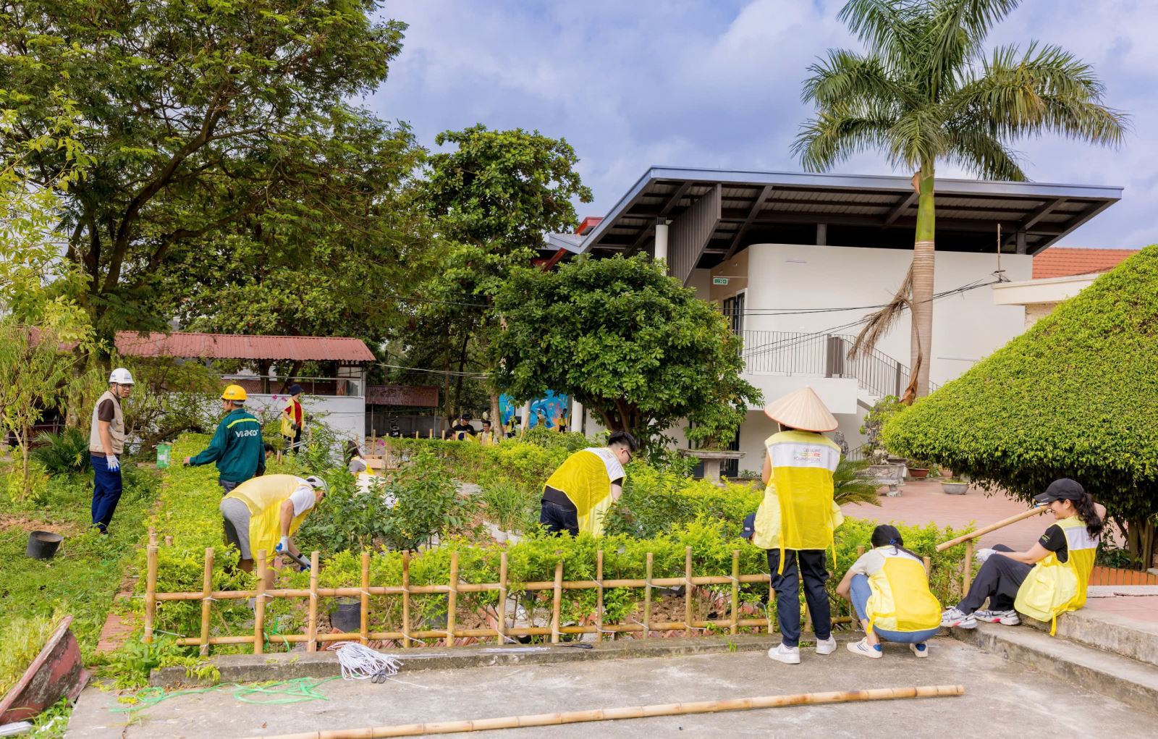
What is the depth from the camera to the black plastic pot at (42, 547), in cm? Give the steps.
Opposite edges: (27, 538), (64, 538)
Real span across the view ~ 31.8 cm
Apparent span = 64 - 27 = 37 px
Focal length ~ 930 px
Distance = focal length * real span / apparent span = 930 * 31.8 / 37 = 799.3 cm
